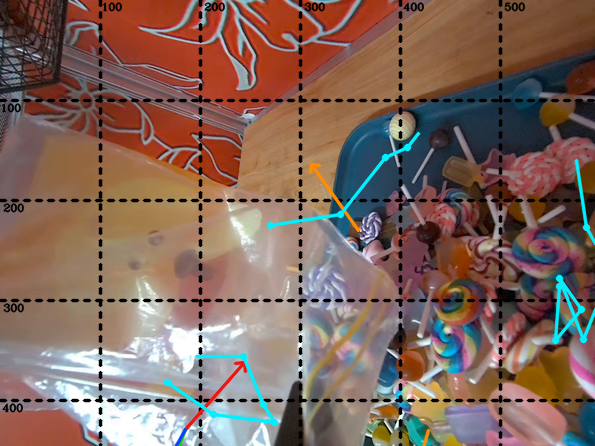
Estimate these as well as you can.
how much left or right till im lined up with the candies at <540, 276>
right: 10.4 cm
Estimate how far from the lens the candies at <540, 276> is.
~12.3 cm
